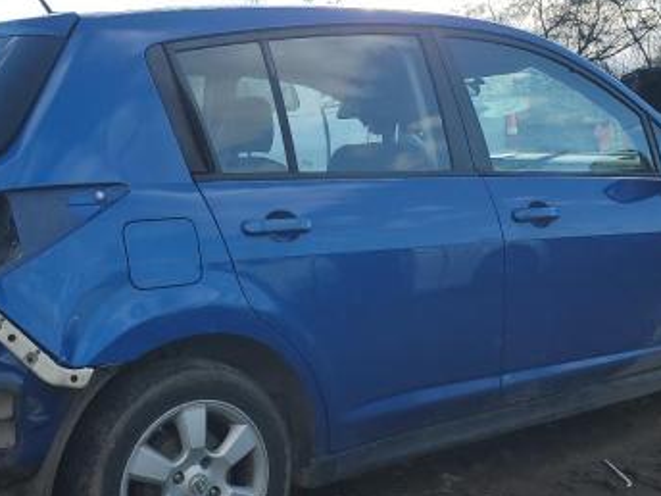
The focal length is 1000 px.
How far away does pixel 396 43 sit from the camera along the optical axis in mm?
3779

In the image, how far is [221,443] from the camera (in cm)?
313

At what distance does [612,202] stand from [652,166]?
45 cm

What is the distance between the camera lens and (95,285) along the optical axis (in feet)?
9.23

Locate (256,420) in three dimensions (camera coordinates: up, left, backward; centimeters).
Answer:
(-55, 24, -317)

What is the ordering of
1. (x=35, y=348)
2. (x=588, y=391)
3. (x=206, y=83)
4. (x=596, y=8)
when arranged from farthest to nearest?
1. (x=596, y=8)
2. (x=588, y=391)
3. (x=206, y=83)
4. (x=35, y=348)

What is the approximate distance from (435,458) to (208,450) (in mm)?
1557

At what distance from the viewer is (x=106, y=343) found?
2792 millimetres

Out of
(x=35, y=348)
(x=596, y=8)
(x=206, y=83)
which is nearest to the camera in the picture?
(x=35, y=348)

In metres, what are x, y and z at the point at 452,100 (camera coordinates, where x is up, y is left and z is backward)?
(0.55, -0.46, -3.85)

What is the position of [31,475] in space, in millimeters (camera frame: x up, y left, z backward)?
(-638, 837, -2757)

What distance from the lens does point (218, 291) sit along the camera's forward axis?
303cm

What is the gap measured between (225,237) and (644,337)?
85.8 inches

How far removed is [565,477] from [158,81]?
2319mm

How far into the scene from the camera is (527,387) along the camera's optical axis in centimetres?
394

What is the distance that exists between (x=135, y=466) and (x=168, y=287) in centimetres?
54

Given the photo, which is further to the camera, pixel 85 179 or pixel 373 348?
pixel 373 348

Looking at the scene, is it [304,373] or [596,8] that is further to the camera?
[596,8]

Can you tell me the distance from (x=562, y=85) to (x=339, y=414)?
1.81 metres

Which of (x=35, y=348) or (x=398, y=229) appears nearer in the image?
(x=35, y=348)

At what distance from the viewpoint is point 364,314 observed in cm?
339

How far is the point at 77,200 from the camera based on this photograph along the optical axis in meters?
2.87

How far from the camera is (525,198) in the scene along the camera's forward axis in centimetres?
390
